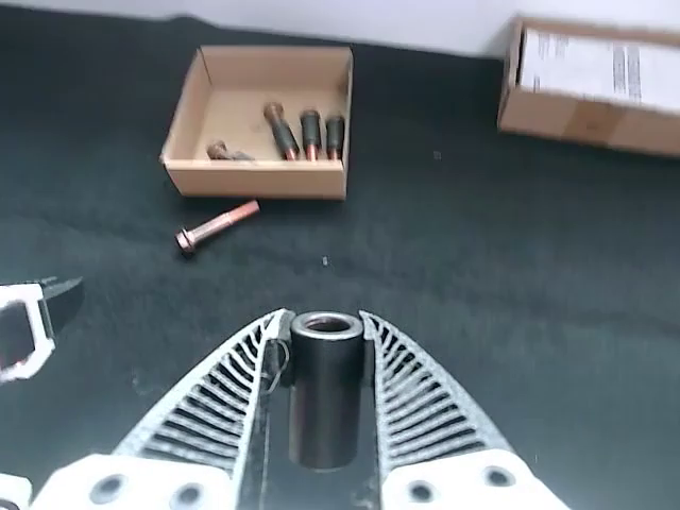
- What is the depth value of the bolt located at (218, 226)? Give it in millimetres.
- 421 millimetres.
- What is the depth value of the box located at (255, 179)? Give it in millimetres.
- 424 millimetres.
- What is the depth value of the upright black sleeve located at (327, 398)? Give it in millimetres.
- 125 millimetres.
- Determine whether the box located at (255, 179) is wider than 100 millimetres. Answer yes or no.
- Yes.
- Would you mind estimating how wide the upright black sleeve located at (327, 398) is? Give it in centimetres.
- 1.8 centimetres.
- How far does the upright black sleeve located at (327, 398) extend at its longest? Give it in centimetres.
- 4.1 centimetres.
